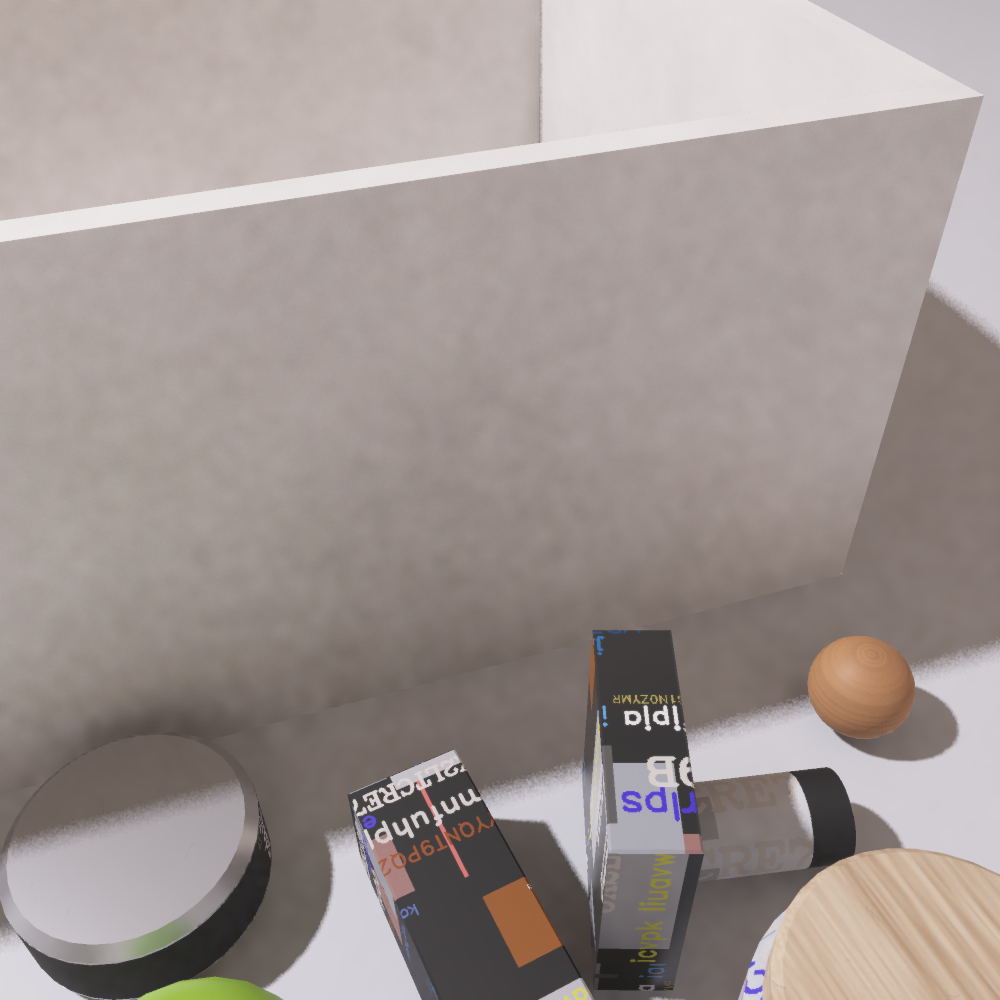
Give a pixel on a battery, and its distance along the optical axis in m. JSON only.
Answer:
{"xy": [774, 823], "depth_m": 0.345}

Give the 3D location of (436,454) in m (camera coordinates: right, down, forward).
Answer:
(-0.022, -0.016, 0.352)

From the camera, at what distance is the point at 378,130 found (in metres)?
0.670

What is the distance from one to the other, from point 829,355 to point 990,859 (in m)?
0.191

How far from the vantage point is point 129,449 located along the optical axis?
313 millimetres

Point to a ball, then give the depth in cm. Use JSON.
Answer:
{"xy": [861, 687], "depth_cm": 38.2}

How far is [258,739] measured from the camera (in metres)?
0.410

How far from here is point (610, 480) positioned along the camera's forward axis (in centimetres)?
38.6

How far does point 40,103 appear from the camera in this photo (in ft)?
1.961

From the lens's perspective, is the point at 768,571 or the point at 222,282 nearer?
the point at 222,282

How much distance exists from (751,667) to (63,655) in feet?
0.889

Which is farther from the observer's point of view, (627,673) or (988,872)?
(627,673)

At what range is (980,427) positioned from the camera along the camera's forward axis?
1.819 feet

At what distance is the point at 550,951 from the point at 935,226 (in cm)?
27.2

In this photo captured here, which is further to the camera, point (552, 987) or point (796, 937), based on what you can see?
point (552, 987)

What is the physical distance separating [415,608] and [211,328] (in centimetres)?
14.7

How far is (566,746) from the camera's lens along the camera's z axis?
0.405m

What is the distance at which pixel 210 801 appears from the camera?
1.146 ft

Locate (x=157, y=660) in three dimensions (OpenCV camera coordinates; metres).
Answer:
(-0.125, 0.059, 0.373)
